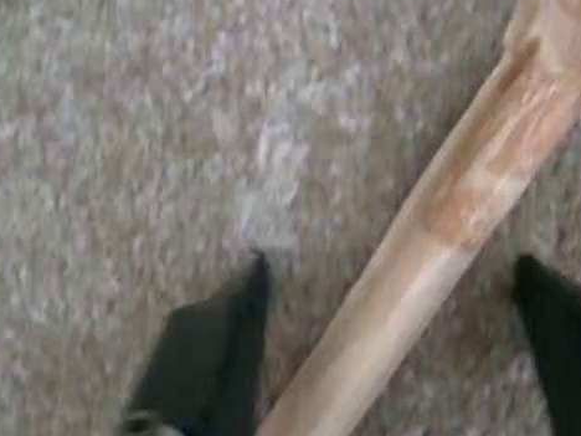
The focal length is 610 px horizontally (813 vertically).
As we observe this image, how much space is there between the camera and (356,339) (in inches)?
4.61

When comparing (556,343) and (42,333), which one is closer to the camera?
(556,343)

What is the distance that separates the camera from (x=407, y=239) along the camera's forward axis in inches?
4.63

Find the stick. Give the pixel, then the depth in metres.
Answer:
[422,257], 0.116 metres

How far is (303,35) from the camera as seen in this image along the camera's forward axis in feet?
0.44

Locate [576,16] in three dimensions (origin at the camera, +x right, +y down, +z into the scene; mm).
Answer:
(54, -28, 113)

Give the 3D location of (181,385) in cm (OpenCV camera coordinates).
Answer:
(-1.6, 1.8, 8.7)

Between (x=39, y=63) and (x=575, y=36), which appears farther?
(x=39, y=63)

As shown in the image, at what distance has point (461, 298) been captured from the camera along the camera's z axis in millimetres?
121

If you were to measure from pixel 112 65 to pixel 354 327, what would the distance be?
70 millimetres

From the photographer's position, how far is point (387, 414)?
12.0 cm

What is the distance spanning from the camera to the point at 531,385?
115mm

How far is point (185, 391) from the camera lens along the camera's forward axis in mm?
85

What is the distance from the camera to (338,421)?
117mm

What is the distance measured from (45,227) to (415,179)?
0.08 metres

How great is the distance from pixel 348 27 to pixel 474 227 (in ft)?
0.14

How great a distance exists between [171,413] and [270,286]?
4.5cm
